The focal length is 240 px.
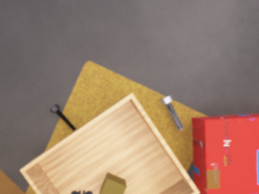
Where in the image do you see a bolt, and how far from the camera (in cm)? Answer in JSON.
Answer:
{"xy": [60, 115], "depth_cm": 42.6}

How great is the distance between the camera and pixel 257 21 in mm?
474

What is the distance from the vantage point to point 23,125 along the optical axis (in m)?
0.432

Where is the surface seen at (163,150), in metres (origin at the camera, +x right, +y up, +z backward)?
(0.063, -0.103, -0.451)

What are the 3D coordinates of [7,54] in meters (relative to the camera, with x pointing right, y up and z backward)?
(-0.232, 0.081, -0.432)

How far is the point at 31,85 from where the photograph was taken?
1.427 feet

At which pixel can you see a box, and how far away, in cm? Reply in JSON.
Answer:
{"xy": [246, 165], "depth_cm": 40.3}

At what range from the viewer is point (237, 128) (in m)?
0.402

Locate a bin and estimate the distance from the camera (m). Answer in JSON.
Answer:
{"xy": [119, 157], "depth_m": 0.444}

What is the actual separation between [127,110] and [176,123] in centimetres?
9.3

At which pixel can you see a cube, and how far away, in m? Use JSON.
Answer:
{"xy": [112, 189], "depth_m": 0.404}

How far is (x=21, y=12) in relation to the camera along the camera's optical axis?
435mm

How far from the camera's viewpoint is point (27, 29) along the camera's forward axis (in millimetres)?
436

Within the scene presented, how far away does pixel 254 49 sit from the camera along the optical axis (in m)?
0.473

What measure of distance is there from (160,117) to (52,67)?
0.225m

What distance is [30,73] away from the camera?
0.435 meters
